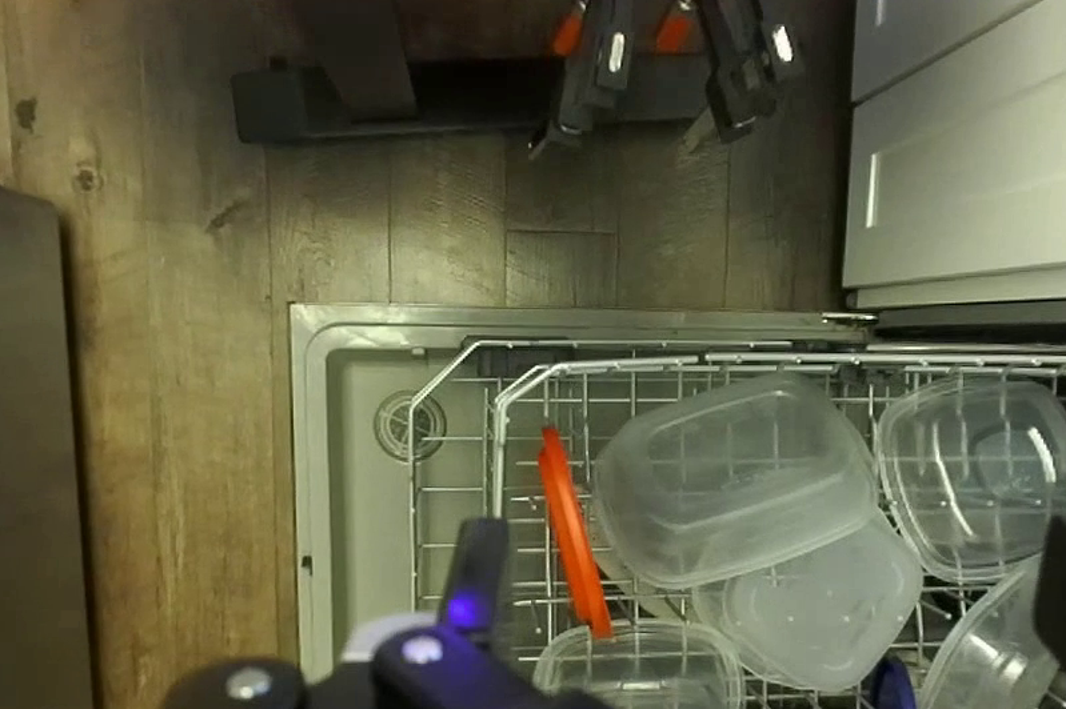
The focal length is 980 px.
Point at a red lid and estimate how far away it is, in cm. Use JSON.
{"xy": [571, 532], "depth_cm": 64.5}
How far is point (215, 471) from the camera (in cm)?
129.9
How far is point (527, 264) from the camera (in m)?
1.31
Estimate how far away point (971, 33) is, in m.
0.93
